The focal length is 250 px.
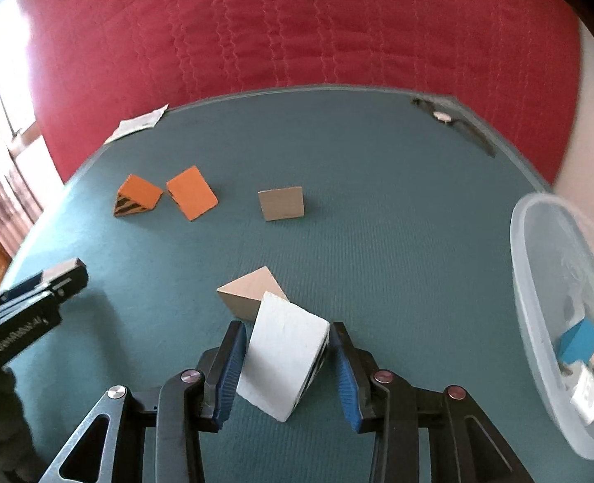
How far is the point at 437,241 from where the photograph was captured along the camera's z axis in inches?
6.41

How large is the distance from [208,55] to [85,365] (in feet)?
1.84

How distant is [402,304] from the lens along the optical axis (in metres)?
0.13

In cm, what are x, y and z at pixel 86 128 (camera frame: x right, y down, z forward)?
(-58.5, -34.0, 48.5)

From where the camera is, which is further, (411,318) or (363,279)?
(363,279)

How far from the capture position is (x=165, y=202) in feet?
0.72

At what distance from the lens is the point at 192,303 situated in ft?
0.47

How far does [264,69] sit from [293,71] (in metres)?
0.06

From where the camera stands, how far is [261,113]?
349 mm

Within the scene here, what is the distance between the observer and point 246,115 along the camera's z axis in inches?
13.77

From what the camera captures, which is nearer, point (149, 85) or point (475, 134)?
point (475, 134)

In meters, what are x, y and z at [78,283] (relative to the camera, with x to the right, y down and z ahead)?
(-0.160, 0.027, 0.134)

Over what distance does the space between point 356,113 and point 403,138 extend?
0.09 m

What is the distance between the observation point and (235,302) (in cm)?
12.1

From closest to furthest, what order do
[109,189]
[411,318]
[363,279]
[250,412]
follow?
[250,412] → [411,318] → [363,279] → [109,189]

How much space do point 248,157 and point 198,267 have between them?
143 mm

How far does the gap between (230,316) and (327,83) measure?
0.49m

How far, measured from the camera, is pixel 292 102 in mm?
370

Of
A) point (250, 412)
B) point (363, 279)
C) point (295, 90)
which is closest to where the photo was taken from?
point (250, 412)

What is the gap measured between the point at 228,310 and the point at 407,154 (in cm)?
23.1

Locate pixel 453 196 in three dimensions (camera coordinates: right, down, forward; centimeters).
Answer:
(14.0, -4.3, 19.6)

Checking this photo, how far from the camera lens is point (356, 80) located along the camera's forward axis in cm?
44.1

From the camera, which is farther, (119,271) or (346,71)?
(346,71)
